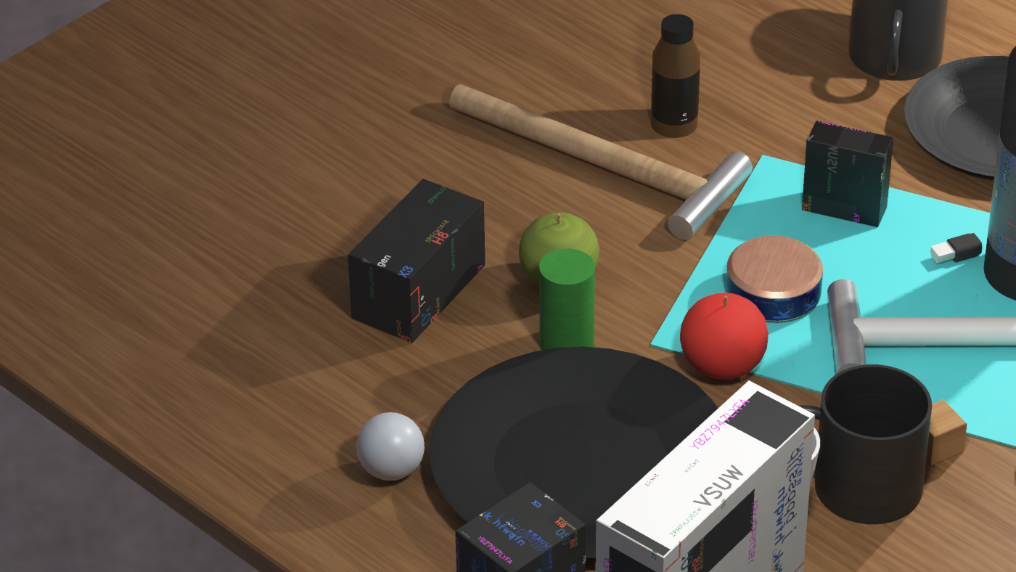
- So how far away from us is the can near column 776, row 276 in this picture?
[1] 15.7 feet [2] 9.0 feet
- 2
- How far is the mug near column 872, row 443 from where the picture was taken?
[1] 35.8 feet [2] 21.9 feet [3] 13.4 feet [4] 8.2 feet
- 4
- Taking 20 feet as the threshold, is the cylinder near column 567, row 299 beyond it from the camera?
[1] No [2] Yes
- 1
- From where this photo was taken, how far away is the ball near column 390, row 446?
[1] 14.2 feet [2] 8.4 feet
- 2
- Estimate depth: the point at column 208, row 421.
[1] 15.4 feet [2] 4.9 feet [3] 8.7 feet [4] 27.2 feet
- 3
